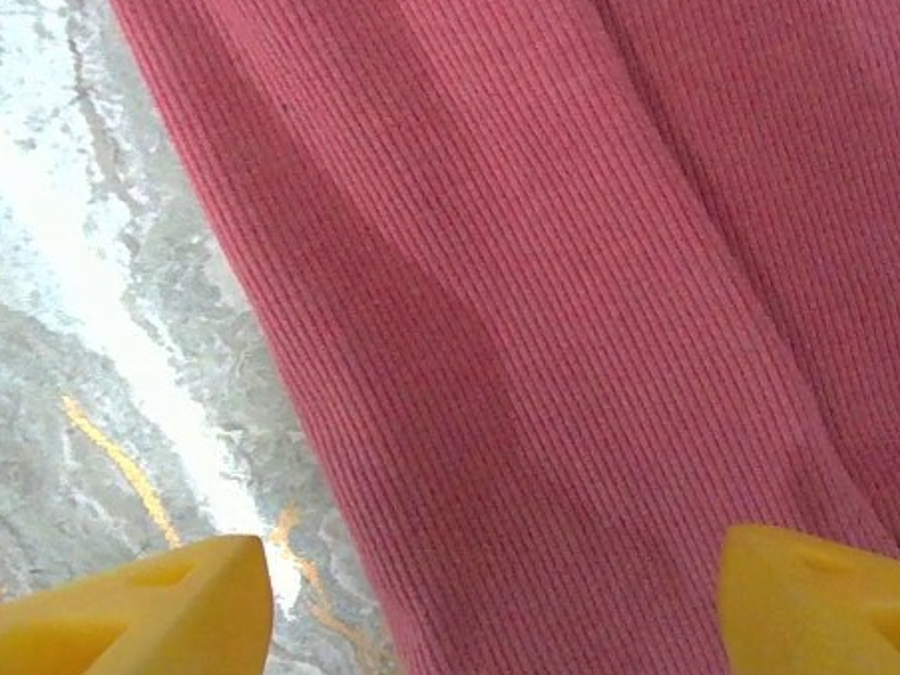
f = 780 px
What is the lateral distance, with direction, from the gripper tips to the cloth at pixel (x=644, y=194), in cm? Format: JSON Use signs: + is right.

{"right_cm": 2.4}

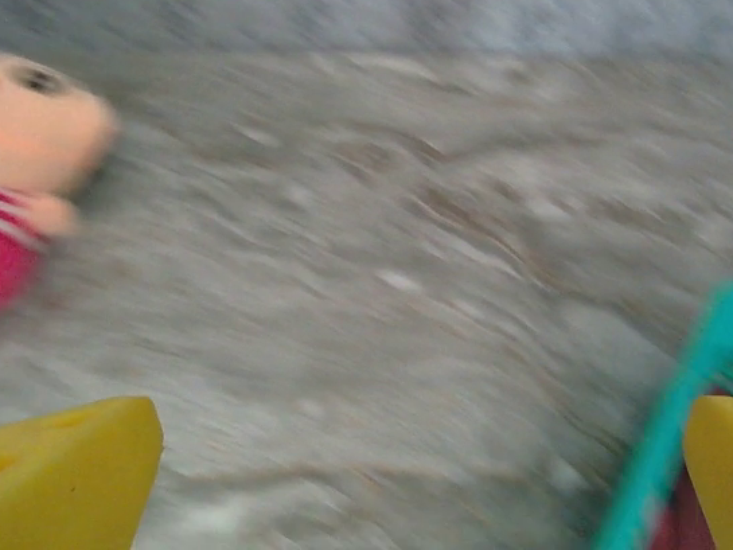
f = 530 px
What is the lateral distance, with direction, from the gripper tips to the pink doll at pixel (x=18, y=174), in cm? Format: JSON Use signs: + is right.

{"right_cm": -25.3}

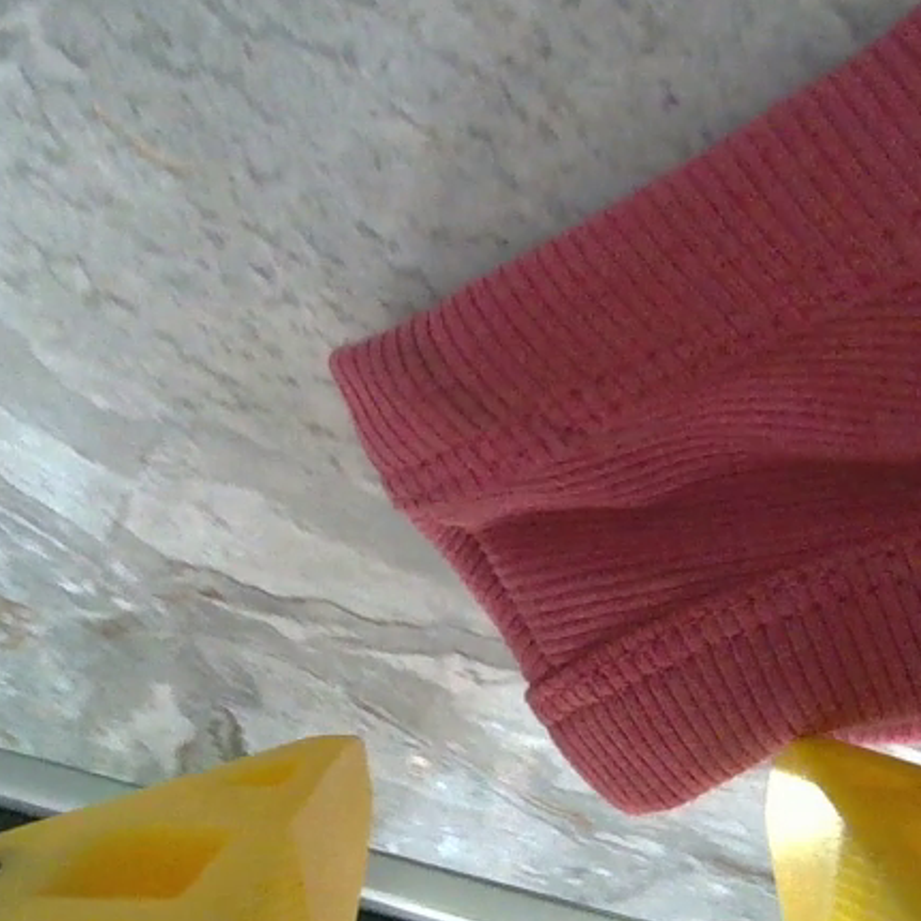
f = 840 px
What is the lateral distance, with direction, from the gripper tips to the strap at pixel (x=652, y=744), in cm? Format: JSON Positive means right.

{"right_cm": 1.0}

